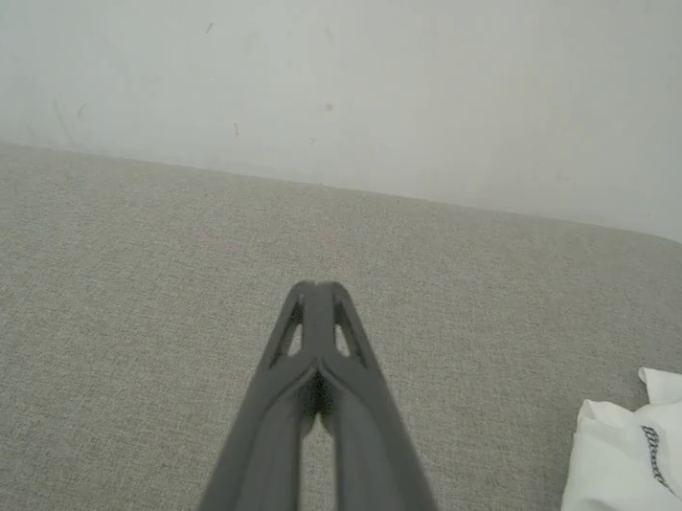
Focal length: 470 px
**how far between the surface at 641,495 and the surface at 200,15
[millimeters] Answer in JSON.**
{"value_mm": 596}

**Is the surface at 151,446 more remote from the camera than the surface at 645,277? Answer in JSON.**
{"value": false}

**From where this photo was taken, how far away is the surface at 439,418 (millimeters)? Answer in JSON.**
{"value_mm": 268}

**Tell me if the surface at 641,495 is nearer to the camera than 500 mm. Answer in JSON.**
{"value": true}

